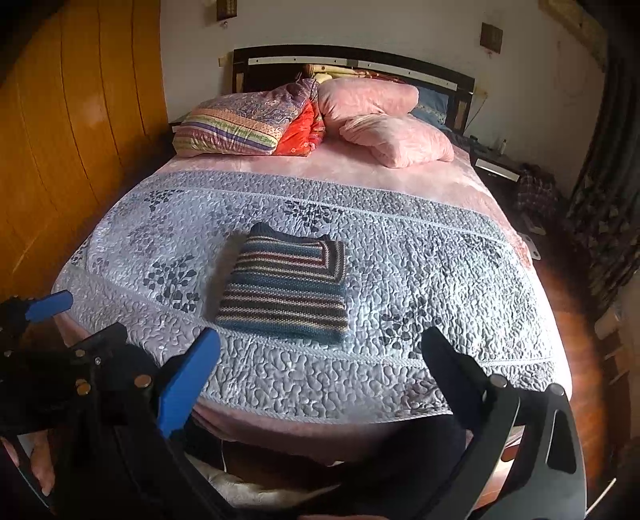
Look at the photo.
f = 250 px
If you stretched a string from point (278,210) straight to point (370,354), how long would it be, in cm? Roughly 43.2 centimetres.
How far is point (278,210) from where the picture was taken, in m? Depth: 0.643 metres.
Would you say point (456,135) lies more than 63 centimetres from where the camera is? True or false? True.
